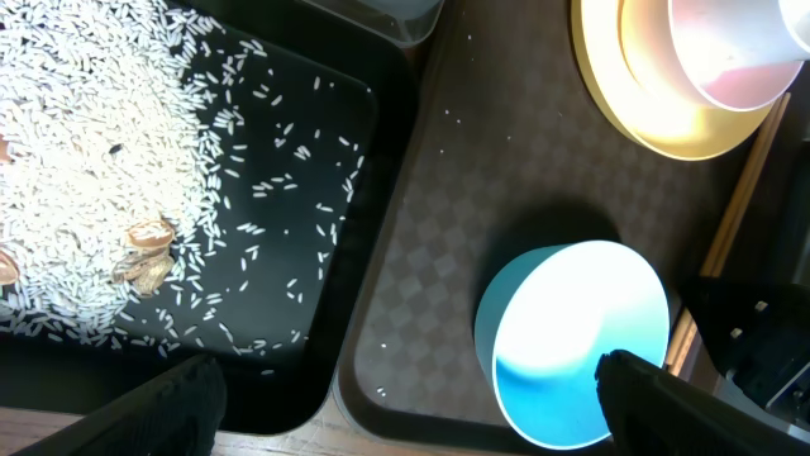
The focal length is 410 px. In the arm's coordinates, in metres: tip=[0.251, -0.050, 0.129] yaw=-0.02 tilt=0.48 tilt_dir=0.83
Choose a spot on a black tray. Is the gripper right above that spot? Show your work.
Black tray: at (66, 378)
Where the gripper would land: (323, 266)
Error right in the picture ≈ -0.117 m
Error up in the picture ≈ -0.044 m
Picture right, in the arm's axes = (cos(yaw), sin(yaw)) = (cos(-0.02), sin(-0.02)) = (1.000, -0.020)
Picture up, in the arm's axes = (-sin(yaw), cos(yaw)) = (0.020, 1.000)
Move = error right × picture right + error up × picture up = -0.117 × (1.000, -0.020) + (-0.044) × (0.020, 1.000) = (-0.118, -0.042) m
Goal = tip + move = (0.251, -0.050) + (-0.118, -0.042) = (0.133, -0.092) m
Length of the move = √((-0.118)² + (-0.042)²) = 0.125 m
Lined up (within 0.02 m)? 0.125 ≥ 0.02, so no
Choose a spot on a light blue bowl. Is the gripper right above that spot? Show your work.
Light blue bowl: at (572, 308)
Where the gripper would land: (323, 266)
Error right in the picture ≈ 0.162 m
Error up in the picture ≈ -0.036 m
Picture right, in the arm's axes = (cos(yaw), sin(yaw)) = (cos(-0.02), sin(-0.02)) = (1.000, -0.020)
Picture up, in the arm's axes = (-sin(yaw), cos(yaw)) = (0.020, 1.000)
Move = error right × picture right + error up × picture up = 0.162 × (1.000, -0.020) + (-0.036) × (0.020, 1.000) = (0.161, -0.039) m
Goal = tip + move = (0.251, -0.050) + (0.161, -0.039) = (0.412, -0.089) m
Length of the move = √(0.161² + (-0.039)²) = 0.166 m
Lined up (within 0.02 m)? 0.166 ≥ 0.02, so no
